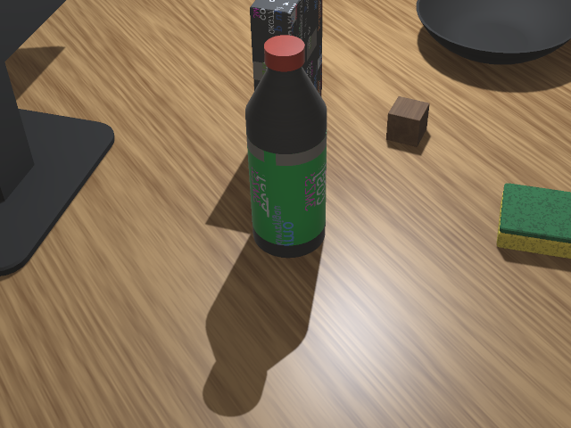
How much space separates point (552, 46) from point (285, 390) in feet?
1.624

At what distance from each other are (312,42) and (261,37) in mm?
76

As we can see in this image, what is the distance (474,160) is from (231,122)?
0.250 metres

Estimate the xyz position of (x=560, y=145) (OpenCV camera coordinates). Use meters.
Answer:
(0.273, -0.068, 0.824)

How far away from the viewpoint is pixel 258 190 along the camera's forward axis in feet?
2.229

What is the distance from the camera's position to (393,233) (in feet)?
2.418

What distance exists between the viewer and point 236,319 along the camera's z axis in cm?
66.7

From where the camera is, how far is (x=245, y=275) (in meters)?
0.703

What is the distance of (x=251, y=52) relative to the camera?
0.967 metres

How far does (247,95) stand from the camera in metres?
0.901

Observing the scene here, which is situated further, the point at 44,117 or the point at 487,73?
the point at 487,73

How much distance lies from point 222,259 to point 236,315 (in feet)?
0.215

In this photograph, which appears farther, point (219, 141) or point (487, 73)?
point (487, 73)

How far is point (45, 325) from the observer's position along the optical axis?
0.667 meters

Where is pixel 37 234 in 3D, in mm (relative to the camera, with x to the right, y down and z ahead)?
(-218, 18, 731)

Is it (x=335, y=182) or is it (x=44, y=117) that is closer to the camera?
(x=335, y=182)

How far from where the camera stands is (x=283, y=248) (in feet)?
2.328
